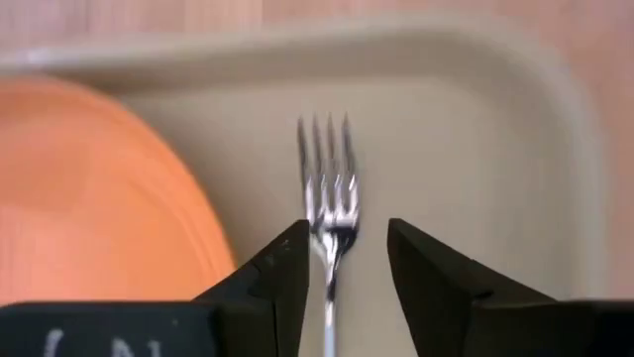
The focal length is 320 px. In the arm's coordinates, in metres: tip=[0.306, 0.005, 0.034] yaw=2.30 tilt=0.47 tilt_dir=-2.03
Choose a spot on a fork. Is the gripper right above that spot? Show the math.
Fork: pixel (329, 183)
Going straight down, the gripper lands at: (358, 229)
Gap right in the picture ≈ -0.013 m
Gap up in the picture ≈ 0.023 m
Picture right, in the arm's axes = (cos(yaw), sin(yaw)) = (cos(2.30), sin(2.30)) = (-0.666, 0.746)
Picture up, in the arm's axes = (-sin(yaw), cos(yaw)) = (-0.746, -0.666)
Move = gap right × picture right + gap up × picture up = -0.013 × (-0.666, 0.746) + 0.023 × (-0.746, -0.666) = (-0.008, -0.025) m
Goal = tip + move = (0.306, 0.005) + (-0.008, -0.025) = (0.298, -0.020) m
Length of the move = √((-0.008)² + (-0.025)²) = 0.026 m
Lined up (within 0.02 m)? 0.026 ≥ 0.02, so no
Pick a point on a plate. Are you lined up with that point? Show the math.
Plate: pixel (89, 198)
Going straight down, the gripper lands at: (358, 229)
Gap right in the picture ≈ -0.150 m
Gap up in the picture ≈ 0.016 m
Picture right, in the arm's axes = (cos(yaw), sin(yaw)) = (cos(2.30), sin(2.30)) = (-0.666, 0.746)
Picture up, in the arm's axes = (-sin(yaw), cos(yaw)) = (-0.746, -0.666)
Move = gap right × picture right + gap up × picture up = -0.150 × (-0.666, 0.746) + 0.016 × (-0.746, -0.666) = (0.088, -0.123) m
Goal = tip + move = (0.306, 0.005) + (0.088, -0.123) = (0.394, -0.118) m
Length of the move = √(0.088² + (-0.123)²) = 0.151 m
Lined up (within 0.02 m)? 0.151 ≥ 0.02, so no
